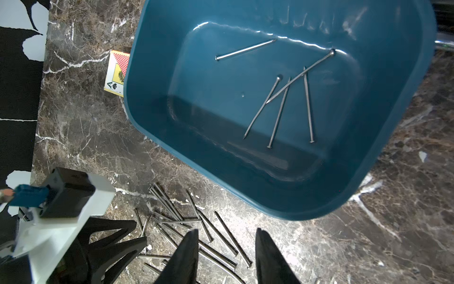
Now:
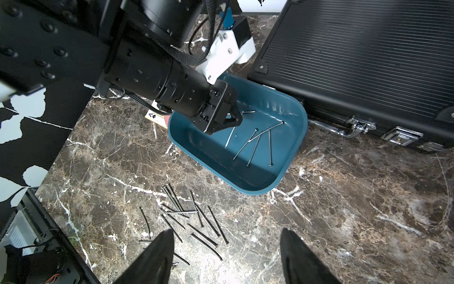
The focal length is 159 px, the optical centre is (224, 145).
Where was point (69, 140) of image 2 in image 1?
[37, 135]
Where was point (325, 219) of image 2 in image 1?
[432, 232]
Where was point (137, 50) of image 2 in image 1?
moved
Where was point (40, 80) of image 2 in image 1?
moved
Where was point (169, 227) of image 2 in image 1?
[169, 239]
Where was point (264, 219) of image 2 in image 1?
[307, 231]
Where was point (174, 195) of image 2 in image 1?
[167, 197]
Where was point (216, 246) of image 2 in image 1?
[235, 267]
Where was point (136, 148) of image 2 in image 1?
[108, 136]
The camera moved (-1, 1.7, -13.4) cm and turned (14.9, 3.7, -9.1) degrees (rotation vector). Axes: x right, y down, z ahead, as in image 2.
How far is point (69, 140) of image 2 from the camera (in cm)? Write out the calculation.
Same point in image 1: (37, 135)
Lens distortion: small
Without the rotation = (37, 135) rotated by (-14.9, -3.7, 9.1) degrees = (13, 145)
Shift in x = 13 − 69 = -56 px
Pixels from centre = 13 − 224 = -211 px
Depth = (focal length × move right − pixels from centre × move ahead) / shift = (159 × (-1) − (-211) × (-13.4)) / (-56) = (-159 − 2827.4) / (-56) = -2986.4 / (-56) = 53.3 cm
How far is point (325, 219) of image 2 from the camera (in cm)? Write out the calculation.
Same point in image 1: (432, 232)
Lens distortion: small, but non-square pixels can throw off triangulation
Depth ≈ 25.1 cm
